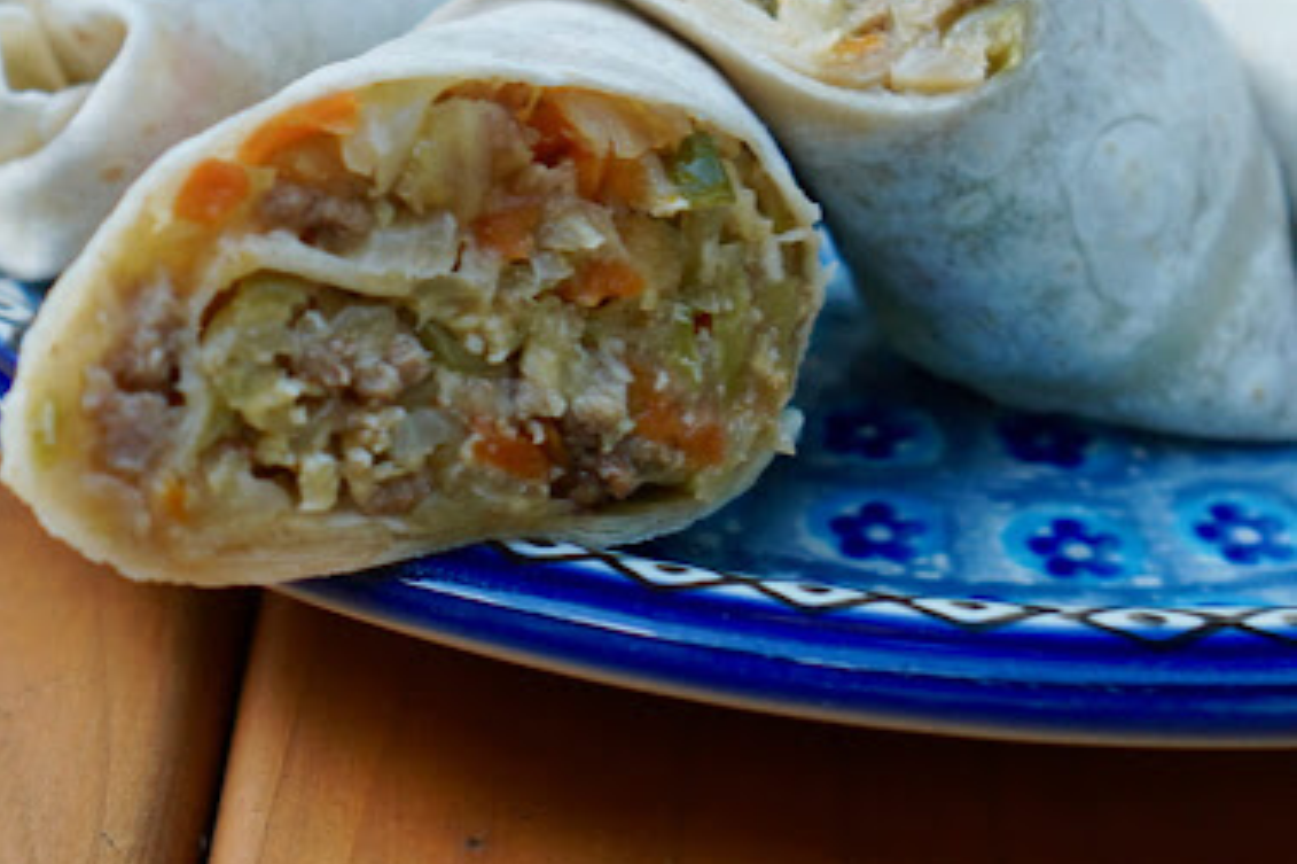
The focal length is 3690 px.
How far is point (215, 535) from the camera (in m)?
0.315
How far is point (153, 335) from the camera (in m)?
0.313
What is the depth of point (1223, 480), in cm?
35.9
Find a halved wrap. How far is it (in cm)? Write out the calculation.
Location: (428, 308)
Edges: (1, 445), (799, 191)
Size in the image = √((799 - 1)² + (445 - 191)²) = 837 px
Real size ≈ 7.3 cm
Distance = focal length · real size / size in the image = 3690 · 7.3 / 837 = 32.2 cm
